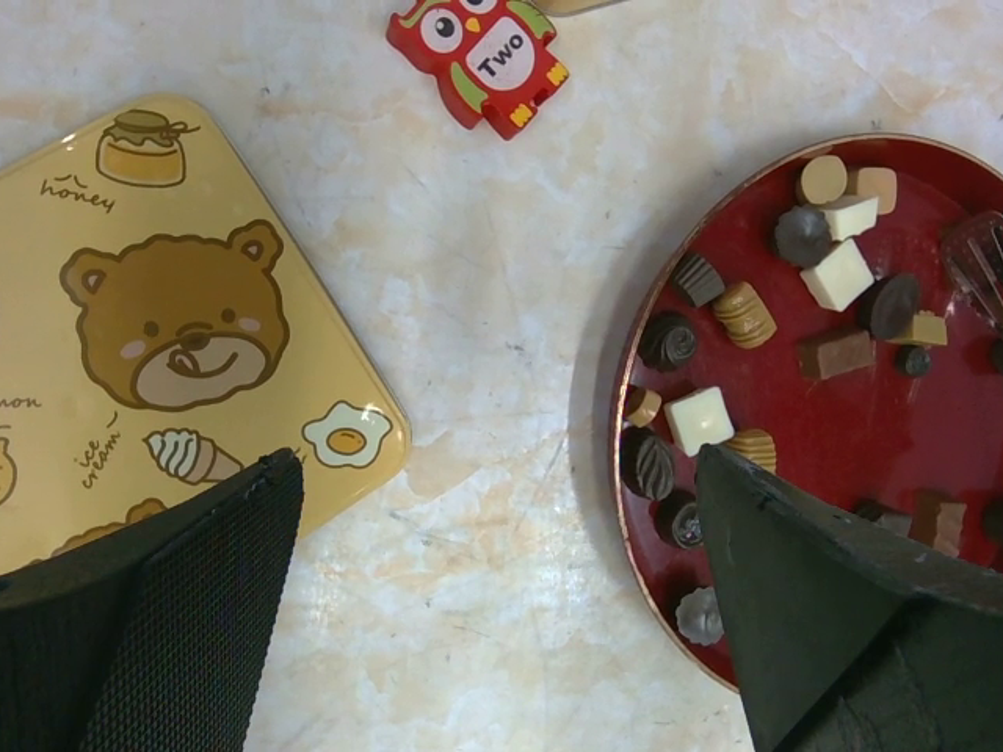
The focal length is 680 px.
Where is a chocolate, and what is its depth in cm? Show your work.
Location: (669, 340)
Edges: (655, 368), (682, 315)
Span in the image = √((682 − 655)² + (368 − 315)²) = 59 px
True span ≈ 2.8 cm
Distance = focal length × true span ÷ span in the image = 680 × 2.8 ÷ 59 = 32.3 cm
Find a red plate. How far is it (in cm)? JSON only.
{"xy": [881, 434], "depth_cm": 37.6}
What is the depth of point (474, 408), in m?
0.317
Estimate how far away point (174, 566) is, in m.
0.090
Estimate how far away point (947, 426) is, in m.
0.389
